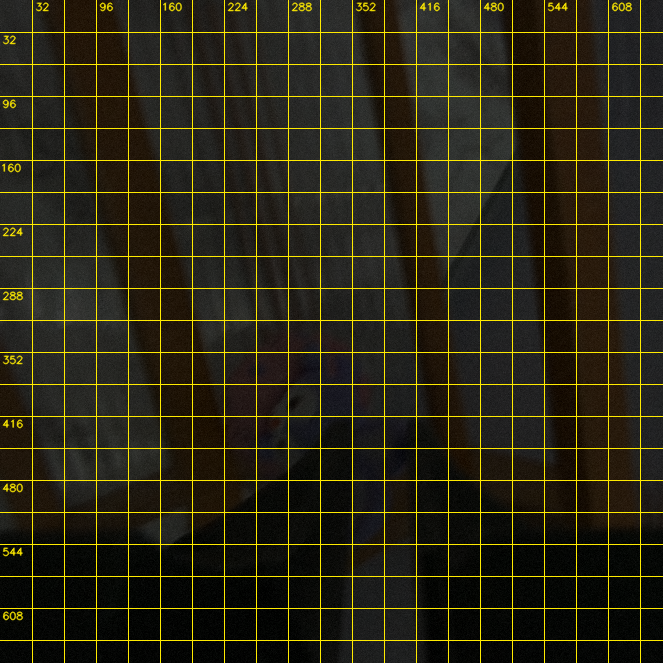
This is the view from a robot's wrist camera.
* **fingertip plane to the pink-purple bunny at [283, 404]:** 2.9 cm
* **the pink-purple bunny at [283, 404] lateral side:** left
